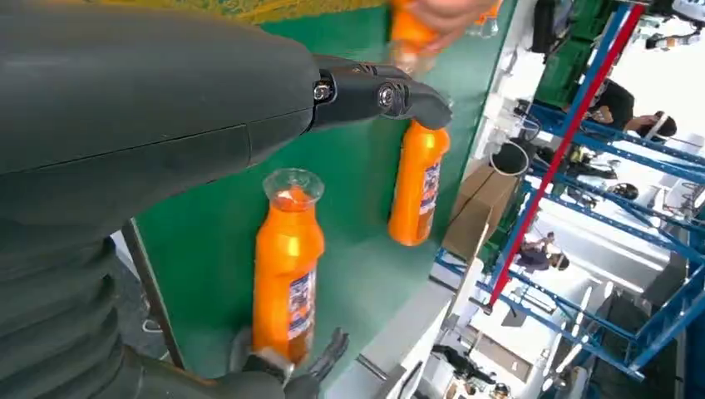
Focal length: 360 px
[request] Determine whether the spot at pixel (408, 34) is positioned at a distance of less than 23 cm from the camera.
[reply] no
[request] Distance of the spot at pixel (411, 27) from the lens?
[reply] 43.4 cm, roughly.
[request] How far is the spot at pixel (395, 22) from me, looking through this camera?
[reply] The depth is 43.9 cm.
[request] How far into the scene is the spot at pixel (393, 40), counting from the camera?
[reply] Around 45.2 cm.
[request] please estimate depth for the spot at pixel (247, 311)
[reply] The depth is 45.2 cm.
